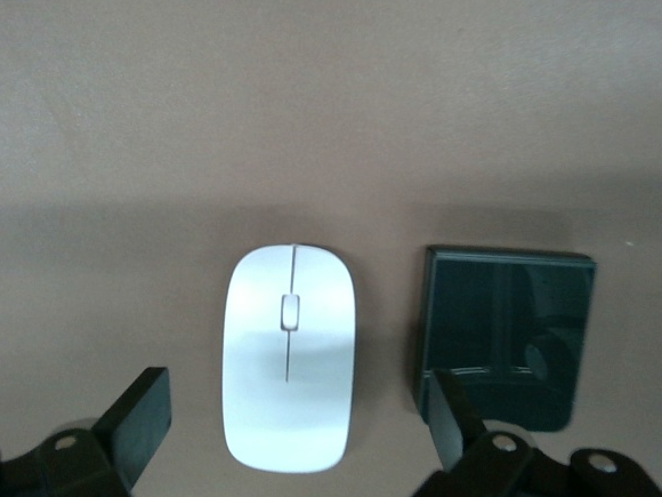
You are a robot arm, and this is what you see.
Centering the claw on the mouse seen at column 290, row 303 means moving it 0.2 in left and 1.1 in up.
The mouse lies ahead of the gripper tips, along the gripper axis, by 0.9 in.
